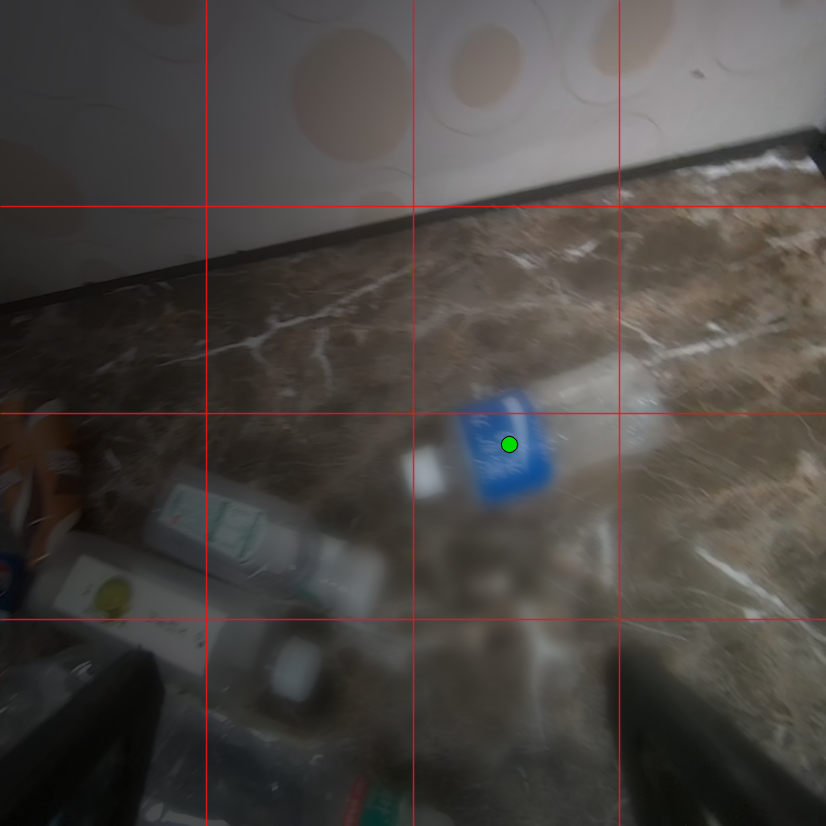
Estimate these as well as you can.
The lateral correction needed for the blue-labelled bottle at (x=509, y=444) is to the right.
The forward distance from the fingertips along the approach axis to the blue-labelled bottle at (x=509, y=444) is 18 centimeters.
